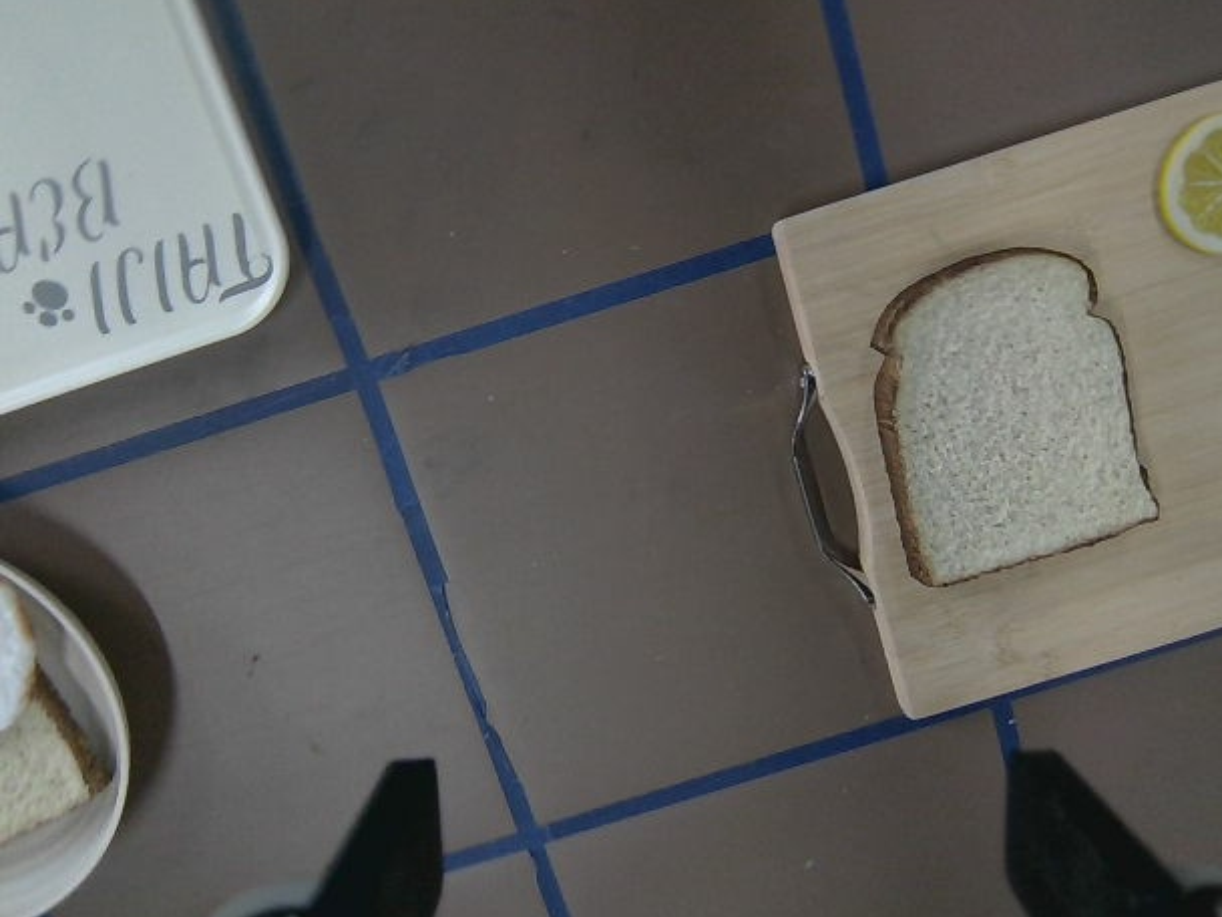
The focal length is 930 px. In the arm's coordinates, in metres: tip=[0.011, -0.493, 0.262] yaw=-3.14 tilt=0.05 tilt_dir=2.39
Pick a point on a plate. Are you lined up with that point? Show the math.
Plate: pixel (47, 861)
Going straight down, the gripper lands at: (655, 483)
Offset right in the image: about -0.288 m
Offset up in the image: about -0.171 m
Image right, in the arm's axes = (cos(yaw), sin(yaw)) = (cos(-3.14), sin(-3.14)) = (-1.000, -0.002)
Image up, in the arm's axes = (-sin(yaw), cos(yaw)) = (0.002, -1.000)
Move = offset right * image right + offset up * image up = -0.288 * (-1.000, -0.002) + (-0.171) * (0.002, -1.000) = (0.288, 0.172) m
Target = tip + move = (0.011, -0.493) + (0.288, 0.172) = (0.299, -0.321) m
Length of the move = sqrt(0.288^2 + 0.172^2) = 0.335 m
Lined up (within 0.02 m)? 0.335 >= 0.02, so no
